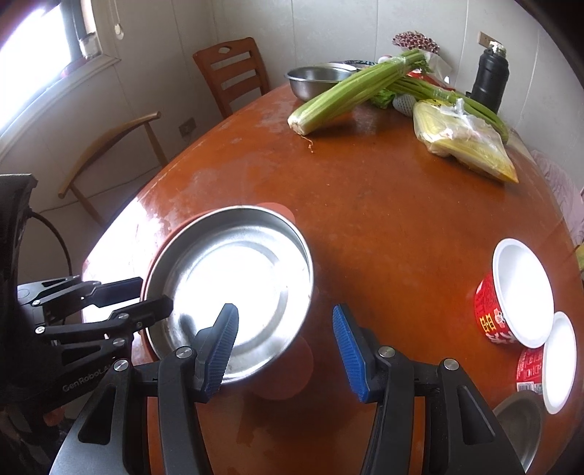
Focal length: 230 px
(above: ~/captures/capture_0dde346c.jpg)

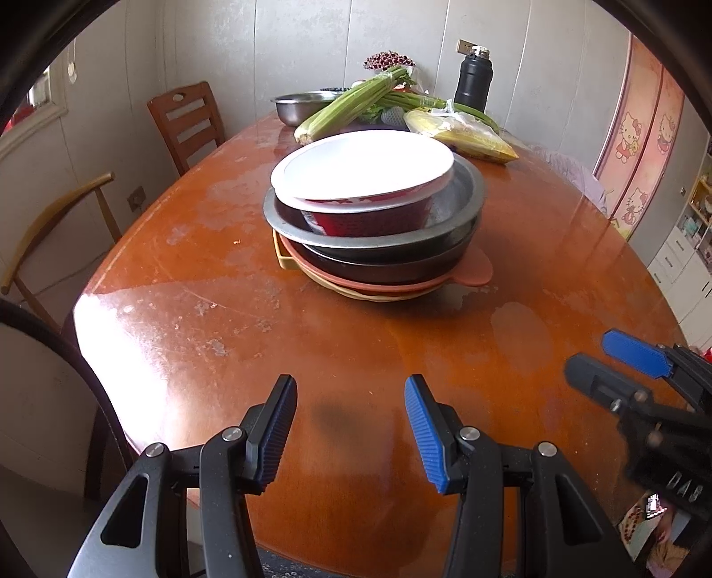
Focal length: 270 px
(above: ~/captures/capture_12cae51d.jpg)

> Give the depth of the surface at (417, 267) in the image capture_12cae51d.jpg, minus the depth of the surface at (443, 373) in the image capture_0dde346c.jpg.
8.3 cm
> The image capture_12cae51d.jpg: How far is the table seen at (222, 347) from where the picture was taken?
14.9 cm
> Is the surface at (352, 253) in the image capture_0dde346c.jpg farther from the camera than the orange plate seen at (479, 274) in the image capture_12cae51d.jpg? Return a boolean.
true
